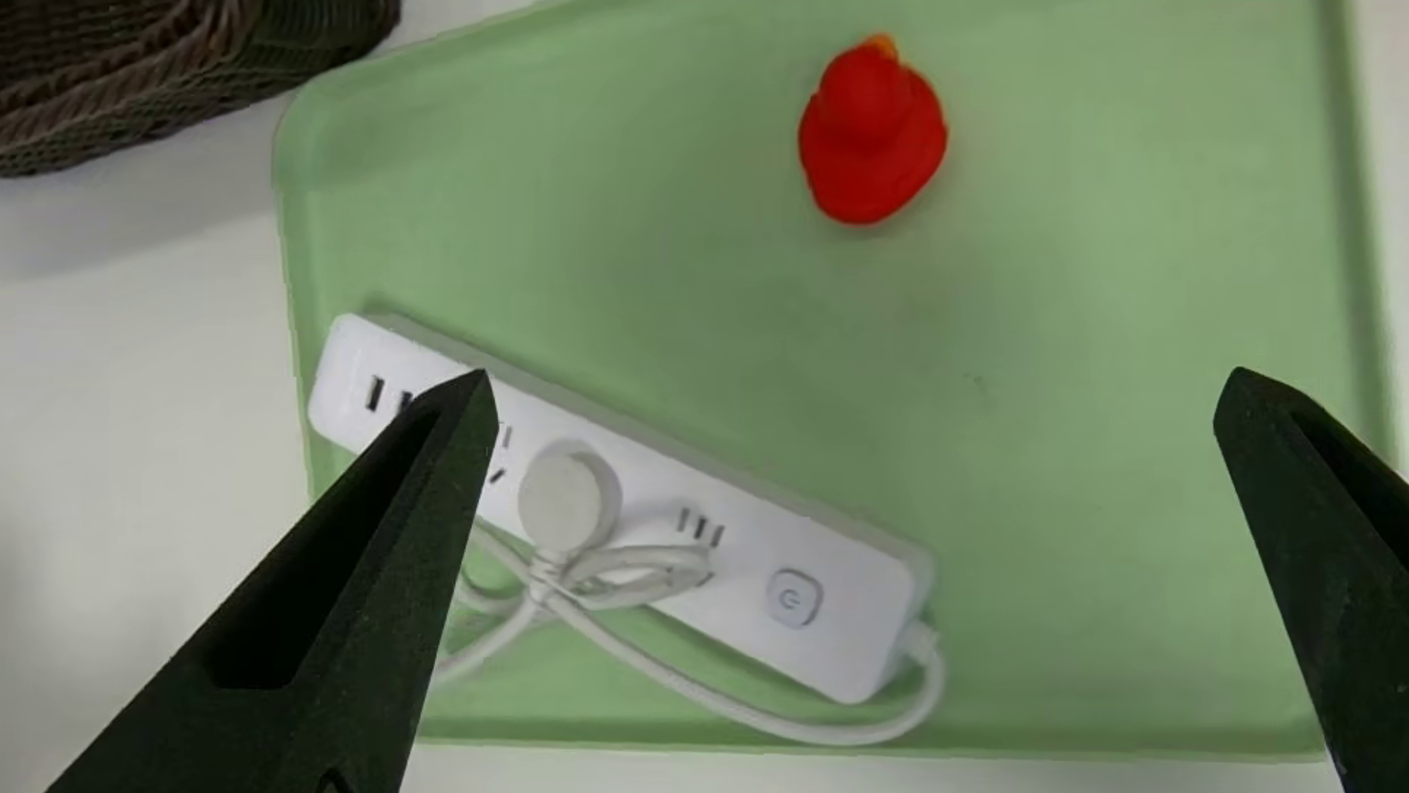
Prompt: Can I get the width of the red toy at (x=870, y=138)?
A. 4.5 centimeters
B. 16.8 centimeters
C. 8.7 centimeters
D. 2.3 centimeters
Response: A

